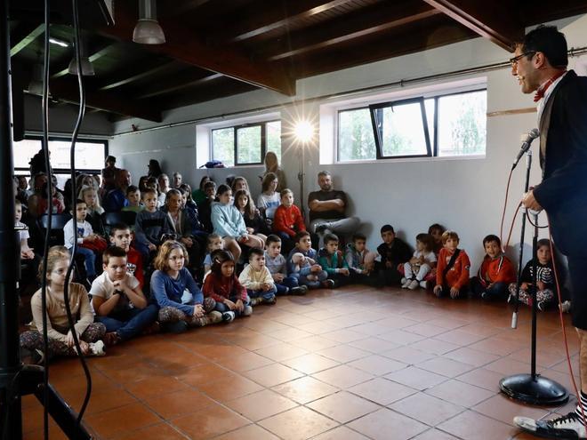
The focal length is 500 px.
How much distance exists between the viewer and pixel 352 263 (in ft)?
19.3

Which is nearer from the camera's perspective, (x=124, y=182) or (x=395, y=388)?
(x=395, y=388)

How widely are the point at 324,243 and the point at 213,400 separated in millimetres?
3561

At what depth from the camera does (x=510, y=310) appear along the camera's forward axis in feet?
14.0

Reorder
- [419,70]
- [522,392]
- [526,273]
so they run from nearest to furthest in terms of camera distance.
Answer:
[522,392] → [526,273] → [419,70]

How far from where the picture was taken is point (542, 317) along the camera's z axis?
13.1ft

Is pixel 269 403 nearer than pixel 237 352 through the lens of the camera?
Yes

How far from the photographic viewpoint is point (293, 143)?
7.21 meters

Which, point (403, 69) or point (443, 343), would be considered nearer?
point (443, 343)

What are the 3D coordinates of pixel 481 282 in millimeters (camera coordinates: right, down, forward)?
(1838, 608, 4816)

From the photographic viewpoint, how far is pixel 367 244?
6.31m

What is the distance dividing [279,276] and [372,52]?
291cm

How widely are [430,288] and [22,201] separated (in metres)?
5.21

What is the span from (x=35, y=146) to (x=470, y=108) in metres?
9.88

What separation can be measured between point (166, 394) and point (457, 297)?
313 centimetres

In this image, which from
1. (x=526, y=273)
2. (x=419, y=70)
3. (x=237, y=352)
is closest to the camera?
(x=237, y=352)

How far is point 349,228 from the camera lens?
6275 mm

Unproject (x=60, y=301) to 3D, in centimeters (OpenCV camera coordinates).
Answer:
(-141, 50, 318)

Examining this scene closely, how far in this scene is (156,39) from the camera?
412cm

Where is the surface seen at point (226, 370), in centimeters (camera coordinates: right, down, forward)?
(-38, 86, 292)

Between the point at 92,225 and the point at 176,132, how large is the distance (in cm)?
489

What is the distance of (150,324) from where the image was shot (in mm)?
3700

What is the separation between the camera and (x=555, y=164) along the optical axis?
1922 millimetres
